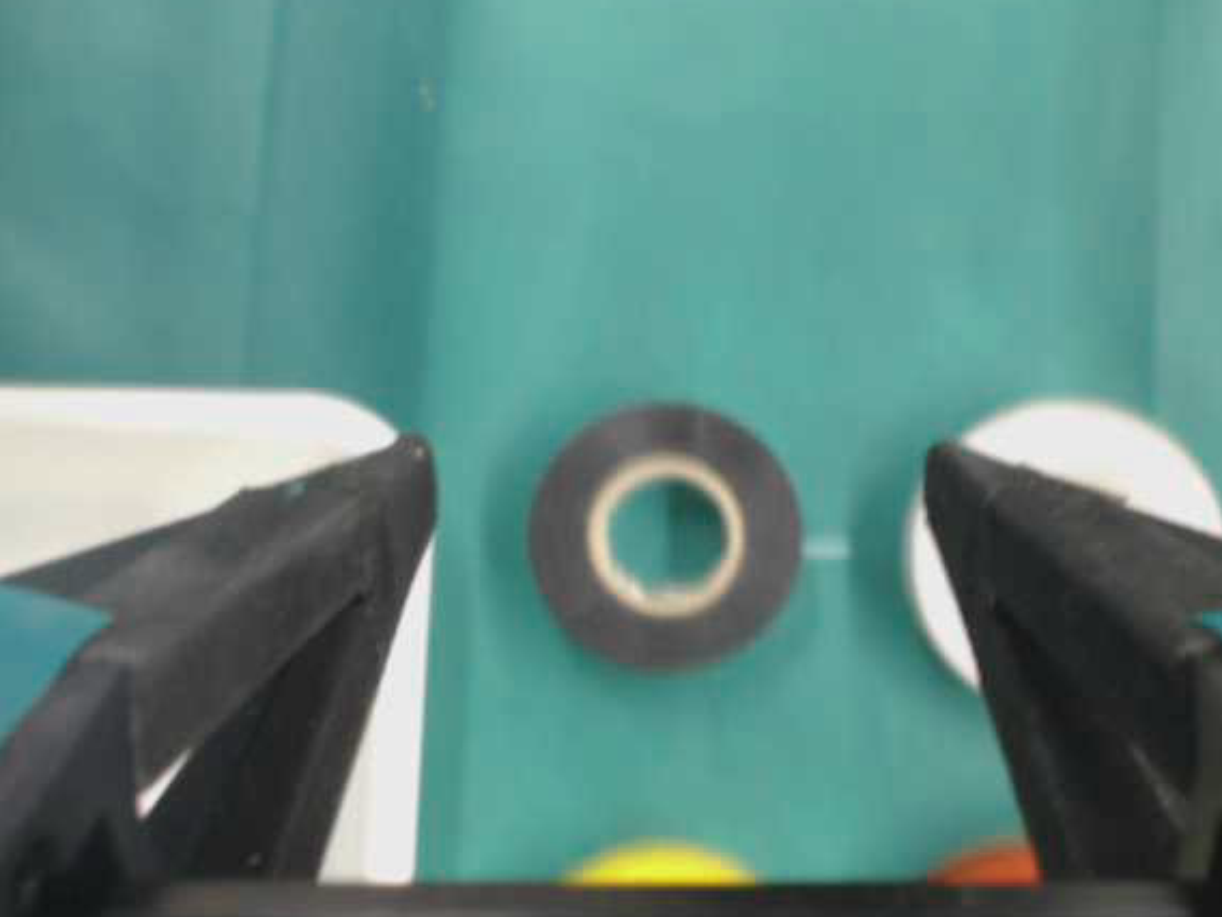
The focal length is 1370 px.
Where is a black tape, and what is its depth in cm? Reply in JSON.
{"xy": [612, 627], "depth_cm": 33.6}
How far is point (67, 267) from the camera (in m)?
0.37
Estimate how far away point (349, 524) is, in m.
0.12
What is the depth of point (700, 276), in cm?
36.5
